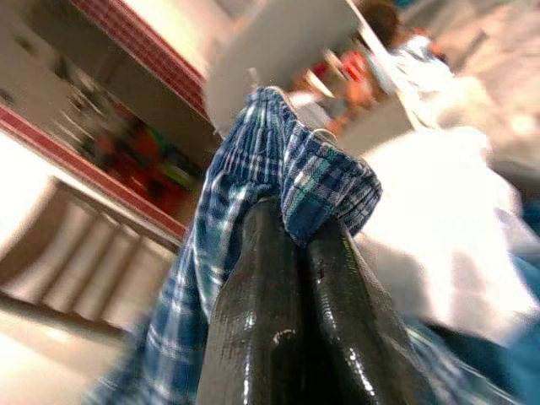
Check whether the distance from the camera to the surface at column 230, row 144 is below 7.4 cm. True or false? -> False.
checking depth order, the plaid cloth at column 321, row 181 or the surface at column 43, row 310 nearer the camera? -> The plaid cloth at column 321, row 181.
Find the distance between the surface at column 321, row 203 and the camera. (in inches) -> 3.0 in.
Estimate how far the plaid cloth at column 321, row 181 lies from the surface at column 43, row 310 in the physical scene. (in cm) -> 106.1 cm.
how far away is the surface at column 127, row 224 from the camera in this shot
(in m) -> 1.121 m.
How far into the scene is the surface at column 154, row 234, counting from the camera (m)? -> 1.132 m.
